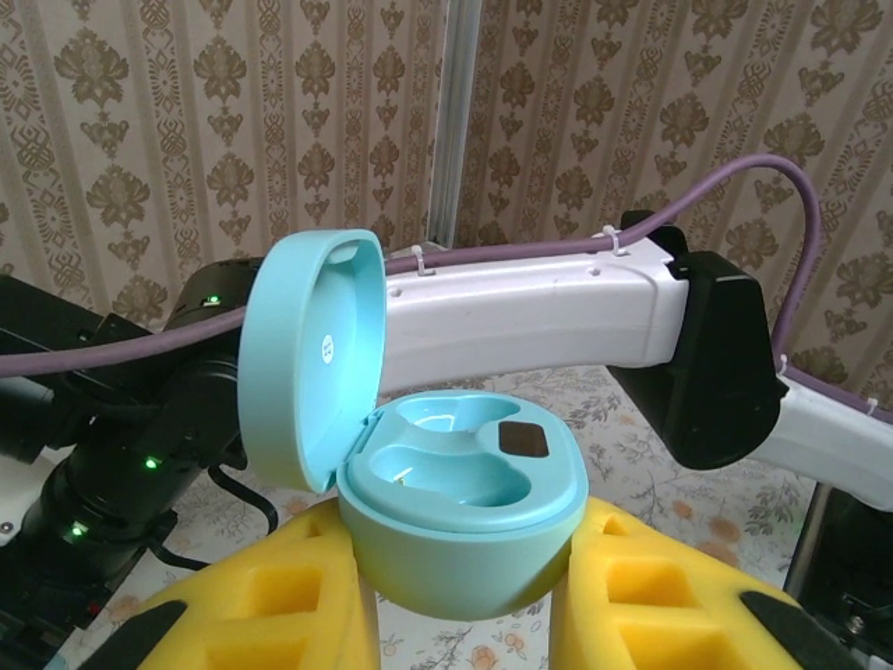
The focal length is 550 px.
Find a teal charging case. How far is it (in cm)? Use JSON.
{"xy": [463, 485], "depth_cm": 8.7}
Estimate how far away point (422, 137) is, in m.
0.971
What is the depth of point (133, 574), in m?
0.400
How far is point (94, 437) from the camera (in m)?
0.251
